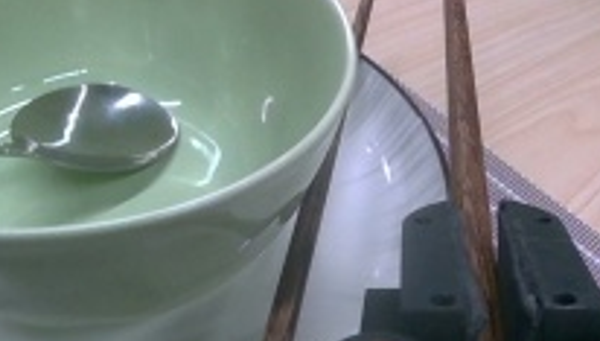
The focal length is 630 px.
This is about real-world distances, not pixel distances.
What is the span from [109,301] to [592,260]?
16.3 cm

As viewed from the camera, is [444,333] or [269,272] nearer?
[444,333]

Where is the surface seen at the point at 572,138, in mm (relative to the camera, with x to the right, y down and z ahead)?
(119, -15, 262)

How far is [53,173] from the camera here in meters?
0.20

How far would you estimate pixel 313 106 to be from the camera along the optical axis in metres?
0.17

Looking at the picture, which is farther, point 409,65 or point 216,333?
point 409,65

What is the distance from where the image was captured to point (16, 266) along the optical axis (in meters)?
0.12

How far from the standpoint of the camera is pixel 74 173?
0.655 feet

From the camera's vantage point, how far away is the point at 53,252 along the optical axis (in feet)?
0.37

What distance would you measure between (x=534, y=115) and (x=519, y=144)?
2.4cm

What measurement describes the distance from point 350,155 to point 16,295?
118mm

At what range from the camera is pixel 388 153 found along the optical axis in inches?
8.17

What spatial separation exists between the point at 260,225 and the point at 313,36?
0.06 m

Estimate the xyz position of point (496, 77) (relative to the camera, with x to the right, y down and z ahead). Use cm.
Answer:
(9.2, -4.4, 28.8)

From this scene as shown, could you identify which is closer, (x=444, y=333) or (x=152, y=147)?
(x=444, y=333)

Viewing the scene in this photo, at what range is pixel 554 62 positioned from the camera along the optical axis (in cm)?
30.3

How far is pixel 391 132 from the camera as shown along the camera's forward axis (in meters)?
0.21

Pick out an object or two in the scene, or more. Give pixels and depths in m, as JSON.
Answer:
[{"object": "green bowl", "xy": [74, 56], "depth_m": 0.204}]
